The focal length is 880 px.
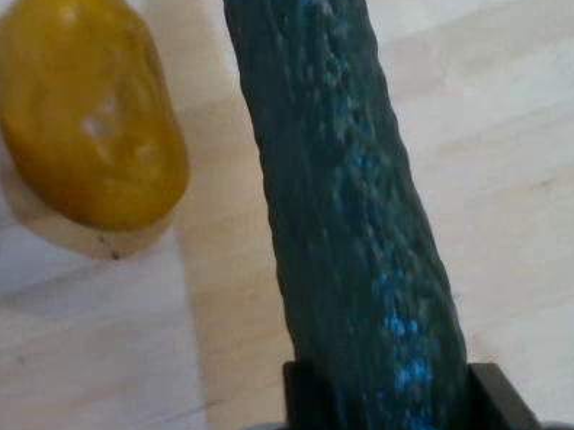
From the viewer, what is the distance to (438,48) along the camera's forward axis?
35.7 cm

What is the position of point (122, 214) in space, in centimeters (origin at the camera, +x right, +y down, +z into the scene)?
(-5.4, 0.0, 28.8)

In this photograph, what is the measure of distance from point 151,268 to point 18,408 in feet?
0.220

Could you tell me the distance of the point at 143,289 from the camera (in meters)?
0.310

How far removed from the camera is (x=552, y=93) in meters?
0.350

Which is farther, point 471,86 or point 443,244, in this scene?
point 471,86

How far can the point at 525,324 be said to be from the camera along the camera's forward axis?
31.2 cm

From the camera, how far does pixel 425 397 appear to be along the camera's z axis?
15.7 cm

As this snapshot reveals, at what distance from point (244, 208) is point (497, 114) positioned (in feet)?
0.342

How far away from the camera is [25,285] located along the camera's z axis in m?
0.309

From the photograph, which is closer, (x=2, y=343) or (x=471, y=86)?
(x=2, y=343)

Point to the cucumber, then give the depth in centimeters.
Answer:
[348, 202], 17.0 centimeters

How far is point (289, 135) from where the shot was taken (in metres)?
0.182

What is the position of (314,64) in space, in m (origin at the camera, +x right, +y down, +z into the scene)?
(0.006, -0.031, 0.182)

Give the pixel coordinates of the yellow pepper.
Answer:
[89, 102]

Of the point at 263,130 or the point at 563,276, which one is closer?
the point at 263,130

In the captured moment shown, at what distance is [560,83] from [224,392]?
17.7 cm

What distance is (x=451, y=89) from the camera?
0.349 metres

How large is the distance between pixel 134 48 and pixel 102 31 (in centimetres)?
1.2
